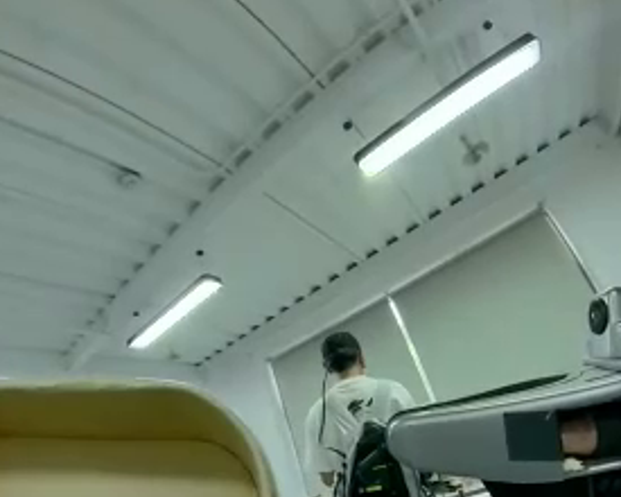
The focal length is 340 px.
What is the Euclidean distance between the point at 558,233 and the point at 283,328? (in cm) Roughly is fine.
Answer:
About 337 cm.
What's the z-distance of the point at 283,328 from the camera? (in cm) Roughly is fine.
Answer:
Estimated at 442 cm.
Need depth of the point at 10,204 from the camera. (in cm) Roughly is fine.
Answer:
Roughly 177 cm from the viewpoint.
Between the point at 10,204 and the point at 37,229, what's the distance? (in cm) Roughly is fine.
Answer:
Around 29 cm.
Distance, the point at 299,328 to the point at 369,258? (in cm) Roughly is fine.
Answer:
Roughly 125 cm in a straight line.
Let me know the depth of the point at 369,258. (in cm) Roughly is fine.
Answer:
I'd say 409 cm.
